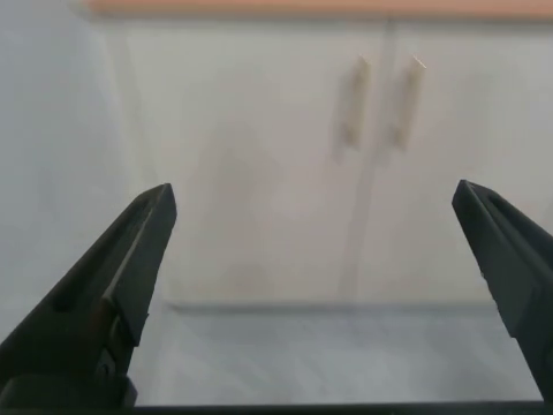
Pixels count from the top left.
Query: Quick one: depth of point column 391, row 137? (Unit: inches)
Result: 26.2 inches
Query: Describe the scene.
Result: A gripper with two dark fingers is open in front of a blurry white cabinet. The cabinet has pale handles and an orange-brown edge along its top. The surface below it is light grey.
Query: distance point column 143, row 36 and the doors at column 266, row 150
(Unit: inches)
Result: 10.2 inches
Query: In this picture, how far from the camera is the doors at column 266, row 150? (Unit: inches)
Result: 26.6 inches
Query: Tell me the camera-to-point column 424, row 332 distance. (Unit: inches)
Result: 39.8 inches
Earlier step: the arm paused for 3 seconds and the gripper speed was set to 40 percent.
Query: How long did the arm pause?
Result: The arm paused for 3 seconds.
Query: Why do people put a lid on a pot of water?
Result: A lid traps heat so the water boils faster.
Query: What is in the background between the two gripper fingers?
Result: A white cabinet with two doors
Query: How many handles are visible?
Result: Two handles are visible.
